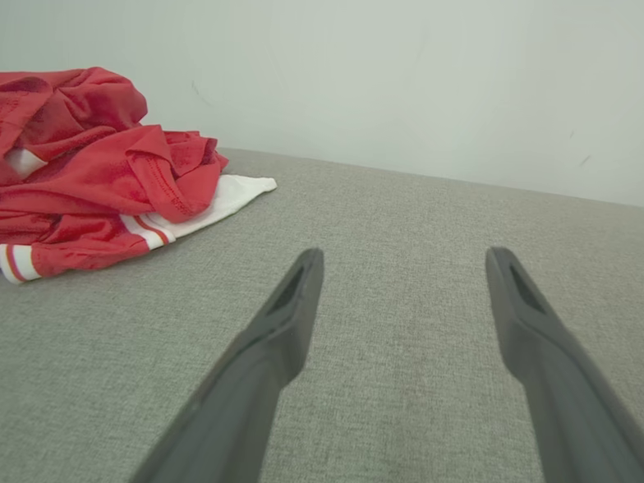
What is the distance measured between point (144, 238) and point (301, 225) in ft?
0.354

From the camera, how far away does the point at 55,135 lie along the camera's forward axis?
0.322m

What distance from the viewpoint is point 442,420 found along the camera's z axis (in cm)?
18.6

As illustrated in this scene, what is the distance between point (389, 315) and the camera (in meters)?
0.240

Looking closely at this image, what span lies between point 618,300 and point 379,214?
197 millimetres

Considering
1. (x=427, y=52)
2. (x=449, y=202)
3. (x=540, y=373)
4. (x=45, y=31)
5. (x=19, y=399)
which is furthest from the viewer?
(x=45, y=31)

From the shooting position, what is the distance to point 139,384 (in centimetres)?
21.5

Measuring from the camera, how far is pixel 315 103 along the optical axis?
23.41 inches

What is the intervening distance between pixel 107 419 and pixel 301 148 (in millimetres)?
491

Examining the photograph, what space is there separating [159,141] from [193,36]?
0.343 m

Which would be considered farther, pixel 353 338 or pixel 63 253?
pixel 63 253

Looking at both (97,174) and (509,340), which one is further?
(97,174)

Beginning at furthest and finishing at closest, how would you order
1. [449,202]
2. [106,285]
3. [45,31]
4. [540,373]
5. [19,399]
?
[45,31]
[449,202]
[106,285]
[19,399]
[540,373]

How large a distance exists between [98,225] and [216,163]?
0.110 metres

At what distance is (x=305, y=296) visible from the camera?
9.4 centimetres

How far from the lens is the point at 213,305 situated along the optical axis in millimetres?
256

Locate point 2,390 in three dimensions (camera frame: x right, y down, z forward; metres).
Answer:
(-0.156, 0.074, 0.219)

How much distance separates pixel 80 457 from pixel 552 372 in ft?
0.668

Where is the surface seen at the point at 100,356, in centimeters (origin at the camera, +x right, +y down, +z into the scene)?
(-11.6, 6.1, 23.1)

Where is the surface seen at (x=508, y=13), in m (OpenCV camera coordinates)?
(0.236, -0.295, 0.477)

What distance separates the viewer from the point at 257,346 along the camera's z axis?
0.081 m

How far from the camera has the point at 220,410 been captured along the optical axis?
2.71 inches

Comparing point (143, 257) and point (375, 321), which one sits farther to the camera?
point (143, 257)
